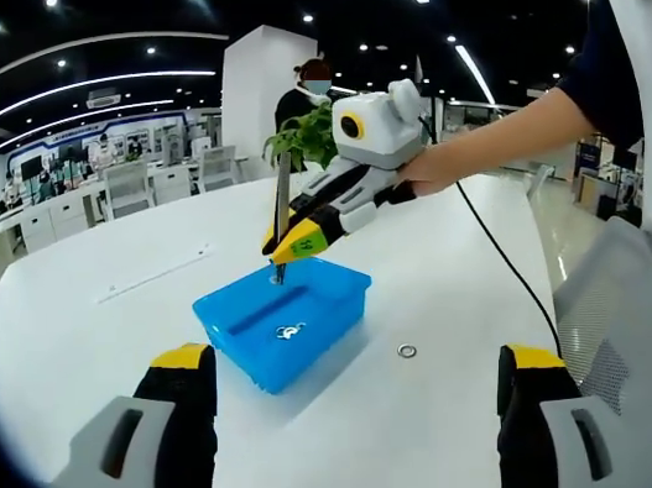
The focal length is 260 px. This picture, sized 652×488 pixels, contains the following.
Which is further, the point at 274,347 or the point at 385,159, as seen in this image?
the point at 274,347

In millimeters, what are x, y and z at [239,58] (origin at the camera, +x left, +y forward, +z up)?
(1299, 2833, 2550)

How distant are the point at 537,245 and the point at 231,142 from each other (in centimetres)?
370.7

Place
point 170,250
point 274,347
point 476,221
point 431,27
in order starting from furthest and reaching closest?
point 431,27
point 476,221
point 170,250
point 274,347

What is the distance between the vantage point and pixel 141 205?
1958 mm

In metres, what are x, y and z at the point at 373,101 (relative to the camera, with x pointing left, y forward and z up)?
(-0.038, 0.199, 0.123)

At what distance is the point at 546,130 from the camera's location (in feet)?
0.62

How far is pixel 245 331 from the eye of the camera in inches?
11.03

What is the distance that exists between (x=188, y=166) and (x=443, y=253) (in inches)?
105.62

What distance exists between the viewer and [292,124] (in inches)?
30.74

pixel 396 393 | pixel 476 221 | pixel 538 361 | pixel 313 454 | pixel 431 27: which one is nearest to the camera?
pixel 538 361

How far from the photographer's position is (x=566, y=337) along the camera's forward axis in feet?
0.72

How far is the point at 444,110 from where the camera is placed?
4499mm

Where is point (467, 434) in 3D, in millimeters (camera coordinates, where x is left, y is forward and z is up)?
(-106, 144, -155)

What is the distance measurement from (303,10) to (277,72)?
3.199ft

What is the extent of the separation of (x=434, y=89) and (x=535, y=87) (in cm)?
226.0

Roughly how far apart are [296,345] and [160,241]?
50.8 cm

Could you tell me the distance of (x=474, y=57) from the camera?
3109mm

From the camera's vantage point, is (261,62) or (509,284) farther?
(261,62)

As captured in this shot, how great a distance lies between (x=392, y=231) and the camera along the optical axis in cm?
56.1

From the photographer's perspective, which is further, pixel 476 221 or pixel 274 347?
pixel 476 221

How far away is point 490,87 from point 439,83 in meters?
1.10

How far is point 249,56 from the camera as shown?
2.70m
